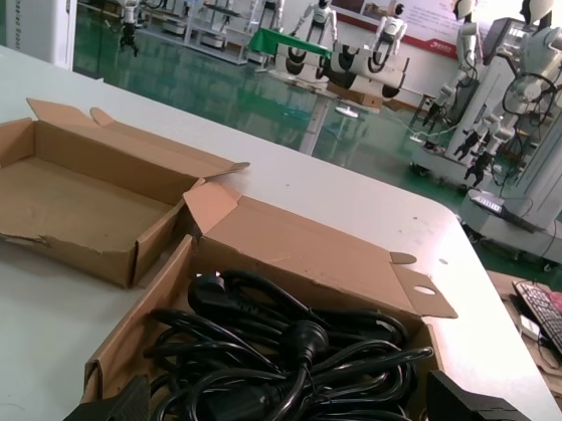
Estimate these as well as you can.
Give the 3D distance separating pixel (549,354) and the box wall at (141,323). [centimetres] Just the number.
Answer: 124.5
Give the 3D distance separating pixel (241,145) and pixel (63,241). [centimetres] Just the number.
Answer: 49.6
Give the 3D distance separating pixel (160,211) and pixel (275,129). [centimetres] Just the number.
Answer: 301.6
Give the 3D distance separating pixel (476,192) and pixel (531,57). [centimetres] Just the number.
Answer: 70.2
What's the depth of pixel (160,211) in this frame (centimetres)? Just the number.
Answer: 48.7
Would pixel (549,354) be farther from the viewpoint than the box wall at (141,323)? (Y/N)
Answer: Y.
